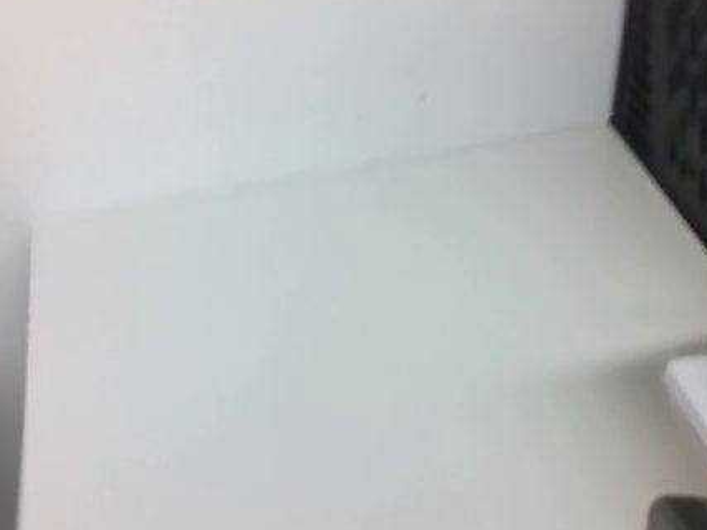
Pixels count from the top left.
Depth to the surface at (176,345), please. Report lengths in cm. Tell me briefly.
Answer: The camera is separated from the surface at (176,345) by 54.8 cm.
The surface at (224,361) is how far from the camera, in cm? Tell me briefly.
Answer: The depth of the surface at (224,361) is 53.9 cm.
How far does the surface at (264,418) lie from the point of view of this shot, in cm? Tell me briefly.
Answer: The surface at (264,418) appears at a camera distance of 50.9 cm.
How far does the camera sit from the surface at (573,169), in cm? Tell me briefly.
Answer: The range from the camera to the surface at (573,169) is 67.4 cm.
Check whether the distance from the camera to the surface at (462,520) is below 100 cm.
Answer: Yes.
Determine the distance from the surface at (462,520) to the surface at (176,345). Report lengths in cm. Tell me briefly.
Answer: As the crow flies, the surface at (462,520) to the surface at (176,345) is 18.7 cm.
